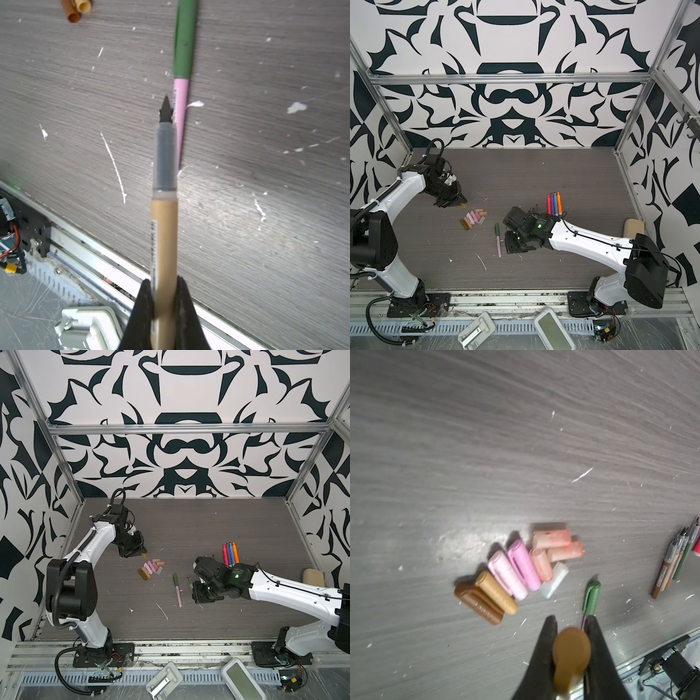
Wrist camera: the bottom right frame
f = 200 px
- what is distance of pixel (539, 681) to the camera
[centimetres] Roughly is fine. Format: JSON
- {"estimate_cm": 6}
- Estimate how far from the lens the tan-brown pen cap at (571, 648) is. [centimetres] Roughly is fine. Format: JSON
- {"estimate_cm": 7}
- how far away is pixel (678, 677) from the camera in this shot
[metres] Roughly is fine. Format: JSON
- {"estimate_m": 0.43}
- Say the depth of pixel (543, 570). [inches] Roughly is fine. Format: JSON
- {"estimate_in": 8}
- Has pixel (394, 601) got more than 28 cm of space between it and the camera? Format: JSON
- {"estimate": false}
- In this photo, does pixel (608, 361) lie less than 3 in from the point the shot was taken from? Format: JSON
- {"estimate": false}
